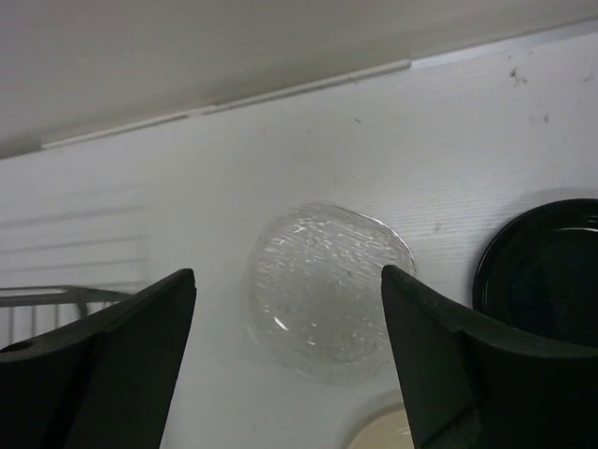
Estimate depth: the black plate at pixel (x=542, y=271).
278 mm.
In this picture, how far from the camera is the spot at (x=450, y=35)?
295 mm.
Estimate the camera's range to the spot at (x=263, y=309).
340 mm.
Any idea how far the spot at (x=327, y=417) is from the black plate at pixel (x=542, y=271)?
212 mm.
The spot at (x=112, y=152) is it farther from camera than the spot at (x=533, y=295)?
Yep.
Give me the range from the camera to the spot at (x=447, y=178).
307 mm.
